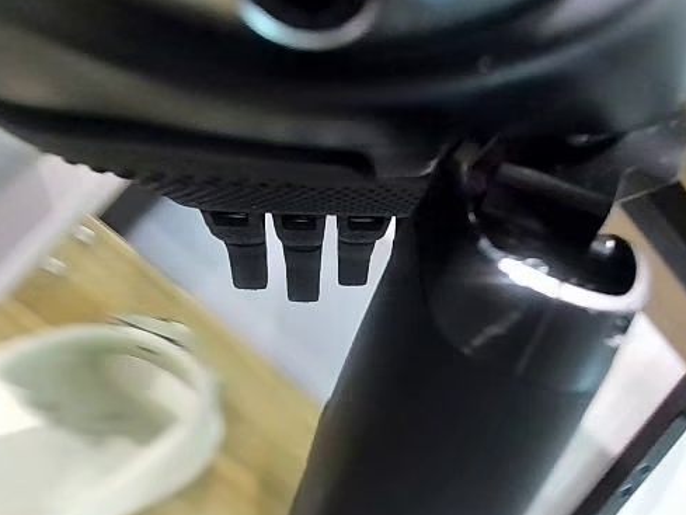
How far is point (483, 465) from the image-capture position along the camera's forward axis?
57 millimetres

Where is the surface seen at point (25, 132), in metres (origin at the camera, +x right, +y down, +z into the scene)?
(-0.040, -0.015, 0.056)

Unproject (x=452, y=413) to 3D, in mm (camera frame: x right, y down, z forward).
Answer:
(15, 21, 56)

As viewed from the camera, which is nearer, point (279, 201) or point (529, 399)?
point (529, 399)

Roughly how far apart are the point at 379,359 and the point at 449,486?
0.02 metres

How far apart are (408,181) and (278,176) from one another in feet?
0.07

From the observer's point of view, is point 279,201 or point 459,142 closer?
point 459,142

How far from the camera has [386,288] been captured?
0.06 metres

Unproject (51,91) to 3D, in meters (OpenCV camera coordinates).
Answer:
(-0.032, -0.018, 0.050)

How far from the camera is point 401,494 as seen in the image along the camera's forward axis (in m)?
0.06

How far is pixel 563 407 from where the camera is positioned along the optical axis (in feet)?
0.18

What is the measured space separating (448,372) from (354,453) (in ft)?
0.07

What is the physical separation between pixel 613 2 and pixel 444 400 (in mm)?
48

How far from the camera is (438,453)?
2.28 inches

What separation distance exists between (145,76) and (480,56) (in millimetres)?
36

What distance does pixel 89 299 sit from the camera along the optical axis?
0.32 m

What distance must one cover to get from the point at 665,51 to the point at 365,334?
5.1 cm

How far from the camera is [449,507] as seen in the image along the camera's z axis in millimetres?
60

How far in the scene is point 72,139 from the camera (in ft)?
0.18

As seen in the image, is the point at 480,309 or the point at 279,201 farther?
the point at 279,201

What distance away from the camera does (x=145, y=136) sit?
5.5 cm
